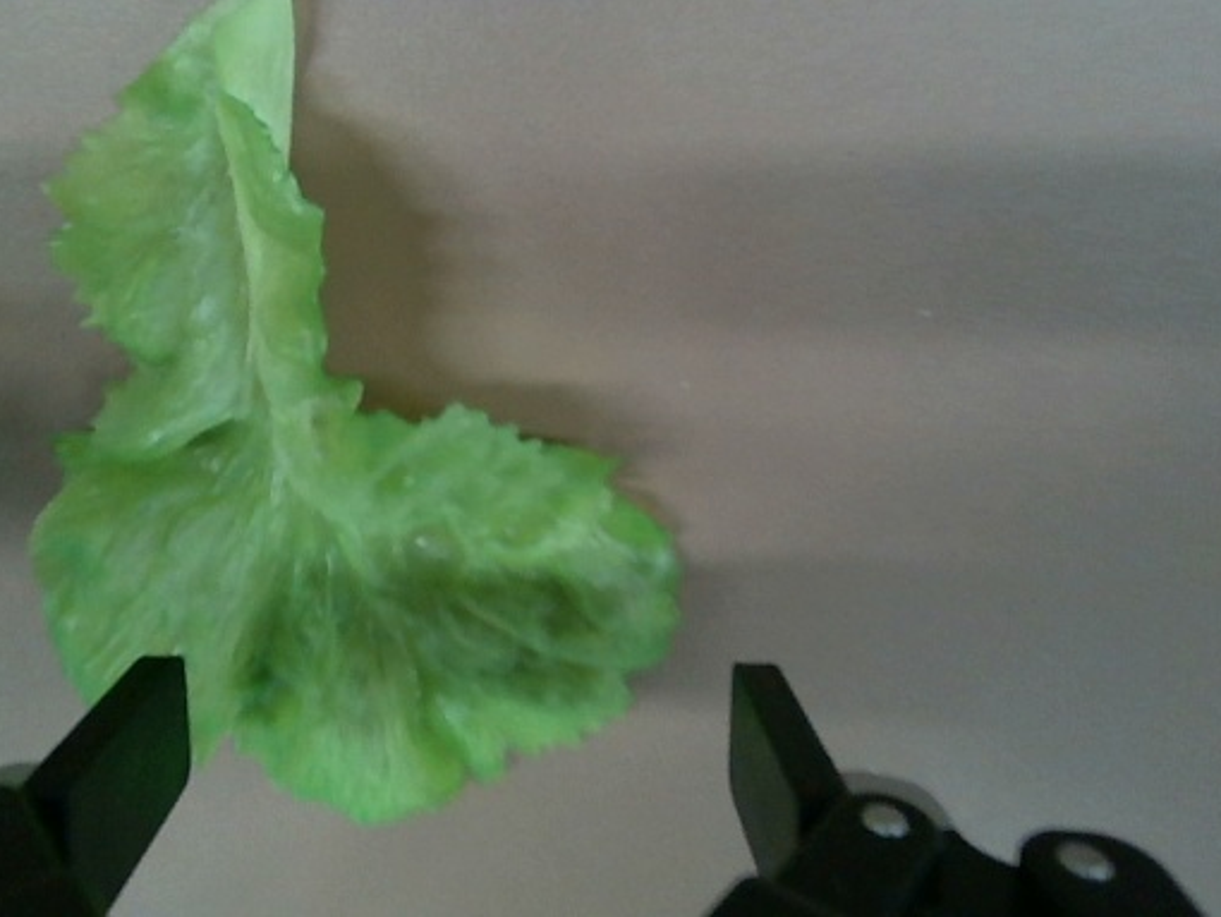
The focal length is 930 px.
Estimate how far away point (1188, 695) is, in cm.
18.4
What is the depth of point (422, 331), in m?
0.173
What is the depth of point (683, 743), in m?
0.198
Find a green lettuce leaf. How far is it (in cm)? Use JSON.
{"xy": [403, 604], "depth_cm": 18.1}
